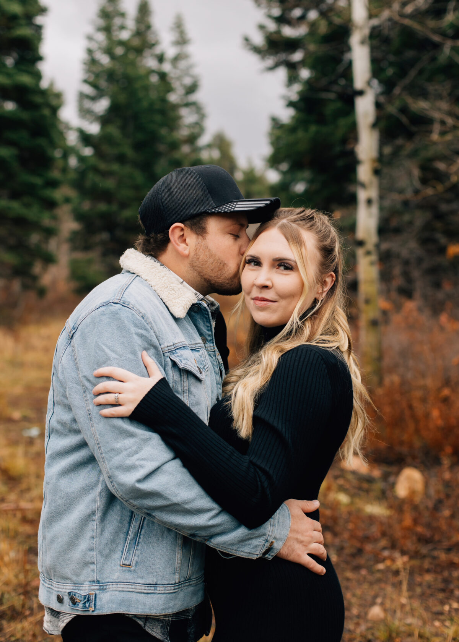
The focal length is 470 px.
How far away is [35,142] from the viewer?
14547 mm

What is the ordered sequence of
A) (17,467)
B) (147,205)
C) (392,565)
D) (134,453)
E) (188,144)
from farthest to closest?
(188,144) → (17,467) → (392,565) → (147,205) → (134,453)

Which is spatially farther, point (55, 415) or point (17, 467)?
point (17, 467)

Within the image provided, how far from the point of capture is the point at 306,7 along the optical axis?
764 cm

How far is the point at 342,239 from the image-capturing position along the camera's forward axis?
2.44 m

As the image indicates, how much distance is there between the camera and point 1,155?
13.5m

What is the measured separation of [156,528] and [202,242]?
1.21 m

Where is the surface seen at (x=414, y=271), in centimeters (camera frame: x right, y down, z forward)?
(428, -114, 1095)

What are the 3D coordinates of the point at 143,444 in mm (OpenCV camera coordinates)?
(-286, 409, 1564)

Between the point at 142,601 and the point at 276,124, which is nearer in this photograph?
the point at 142,601

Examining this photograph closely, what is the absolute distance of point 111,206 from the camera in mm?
19188

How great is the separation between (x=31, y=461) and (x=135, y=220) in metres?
15.3

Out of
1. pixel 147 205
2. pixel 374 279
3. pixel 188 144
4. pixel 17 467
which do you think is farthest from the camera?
pixel 188 144

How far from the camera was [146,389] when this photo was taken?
158cm

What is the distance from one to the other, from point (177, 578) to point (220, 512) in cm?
34

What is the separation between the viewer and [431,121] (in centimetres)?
1011

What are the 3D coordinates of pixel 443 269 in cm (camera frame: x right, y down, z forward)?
(511, -123, 1129)

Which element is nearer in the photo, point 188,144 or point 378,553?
point 378,553

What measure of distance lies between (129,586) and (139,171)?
2032cm

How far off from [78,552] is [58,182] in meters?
15.5

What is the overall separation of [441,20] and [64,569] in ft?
27.0

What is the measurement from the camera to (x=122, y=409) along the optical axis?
5.07 ft

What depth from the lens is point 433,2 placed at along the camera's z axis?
916cm
